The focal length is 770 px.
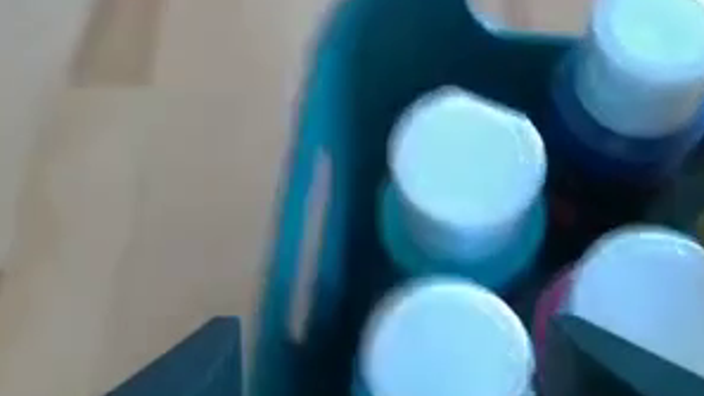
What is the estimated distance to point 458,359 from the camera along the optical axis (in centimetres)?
12.5

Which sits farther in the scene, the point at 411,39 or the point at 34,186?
the point at 34,186

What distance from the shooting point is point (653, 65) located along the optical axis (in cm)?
14.2

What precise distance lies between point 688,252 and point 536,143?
3.1cm

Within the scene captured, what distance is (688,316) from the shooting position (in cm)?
12.4

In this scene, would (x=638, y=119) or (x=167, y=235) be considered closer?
(x=638, y=119)

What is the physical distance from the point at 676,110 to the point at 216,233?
146mm

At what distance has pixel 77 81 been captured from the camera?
0.27m

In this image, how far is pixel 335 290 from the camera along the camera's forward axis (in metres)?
0.19

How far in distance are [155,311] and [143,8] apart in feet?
0.39

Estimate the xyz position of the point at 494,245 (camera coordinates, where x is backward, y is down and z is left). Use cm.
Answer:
(-13.9, 0.9, -2.6)

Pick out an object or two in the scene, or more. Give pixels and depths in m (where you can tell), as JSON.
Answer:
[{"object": "blue-grey tray", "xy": [316, 247]}, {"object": "small blue jar", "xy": [449, 373], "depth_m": 0.124}]

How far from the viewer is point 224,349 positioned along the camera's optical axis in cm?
9.0

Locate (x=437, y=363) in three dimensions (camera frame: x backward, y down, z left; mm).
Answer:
(-125, 27, -14)

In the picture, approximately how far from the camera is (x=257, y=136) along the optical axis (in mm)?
259

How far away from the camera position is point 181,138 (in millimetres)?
261

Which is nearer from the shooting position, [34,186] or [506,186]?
[506,186]

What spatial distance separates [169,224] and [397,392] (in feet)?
0.47
